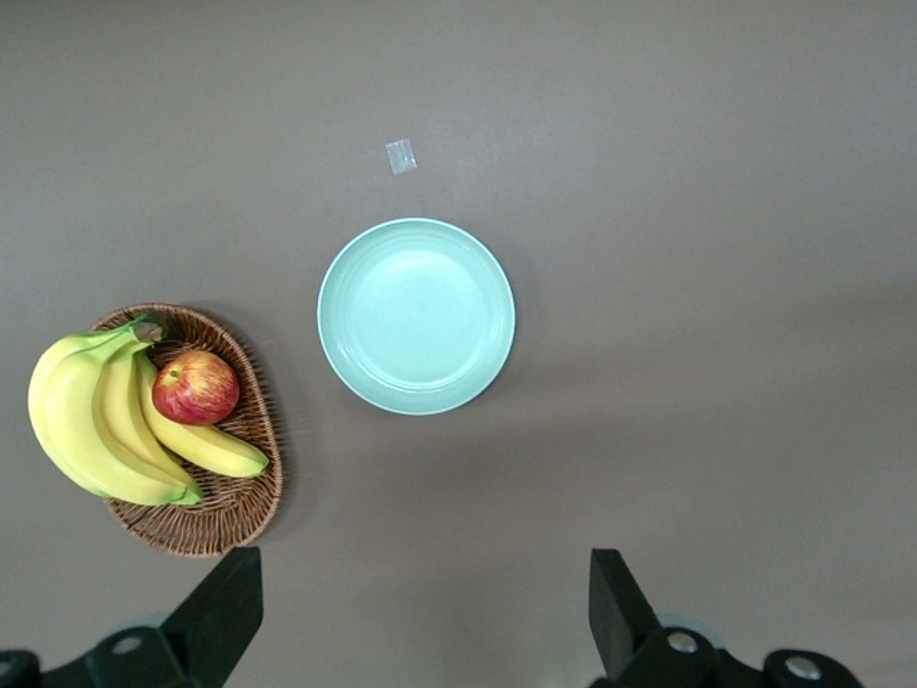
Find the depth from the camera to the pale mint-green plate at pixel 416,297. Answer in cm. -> The depth is 57.1 cm.
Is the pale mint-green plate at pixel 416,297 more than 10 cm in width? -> Yes.
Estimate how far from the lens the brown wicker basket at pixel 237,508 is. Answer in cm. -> About 61.7 cm.
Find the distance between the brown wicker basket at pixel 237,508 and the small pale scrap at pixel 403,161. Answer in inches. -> Approximately 16.4 in.
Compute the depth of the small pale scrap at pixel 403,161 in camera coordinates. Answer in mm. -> Depth: 552 mm.
